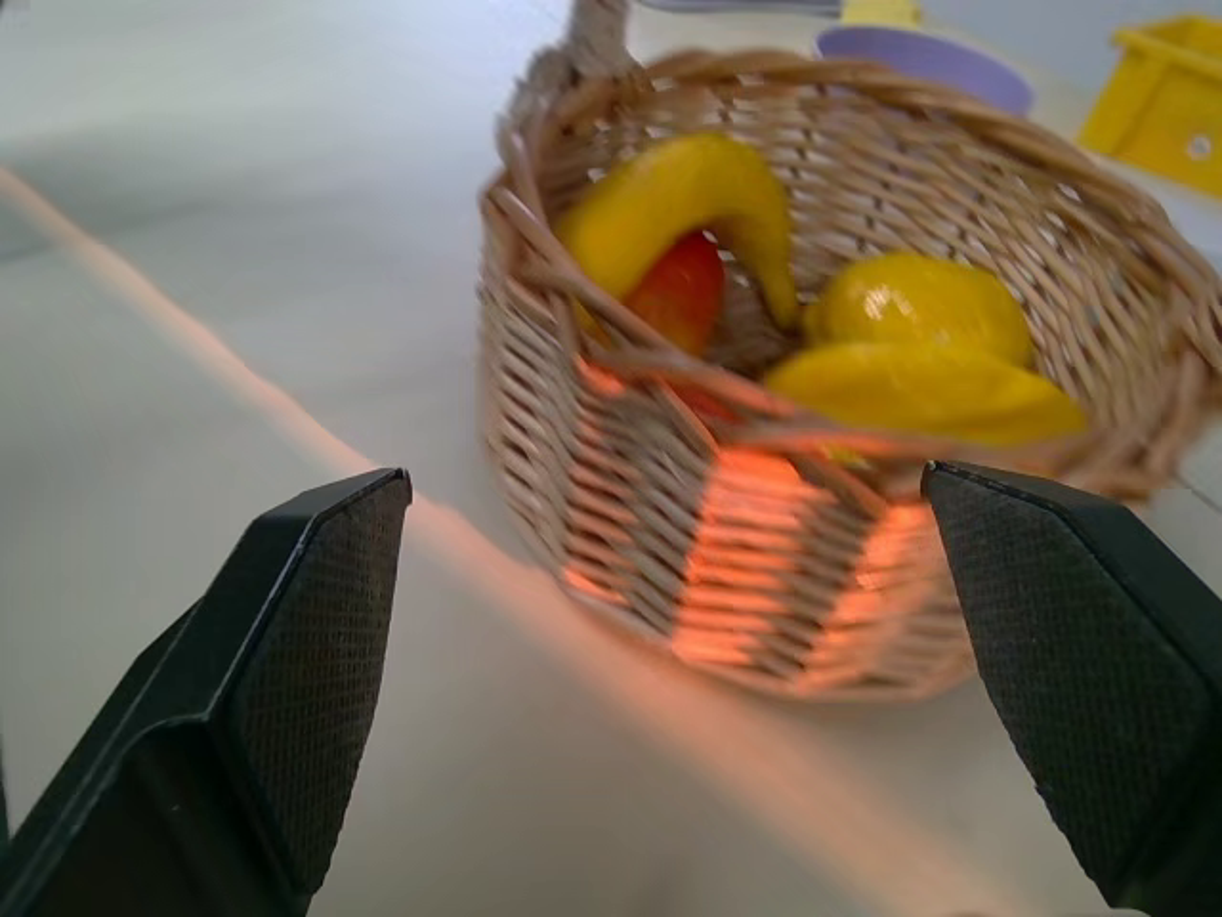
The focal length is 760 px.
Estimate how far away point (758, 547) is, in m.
0.162
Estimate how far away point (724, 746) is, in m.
0.190
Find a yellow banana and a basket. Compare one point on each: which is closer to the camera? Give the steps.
Yellow banana: pixel (694, 182), depth ≈ 23.1 cm
Basket: pixel (680, 497), depth ≈ 16.4 cm
Depths: 16.4 < 23.1
Closer: basket
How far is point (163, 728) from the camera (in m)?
0.055
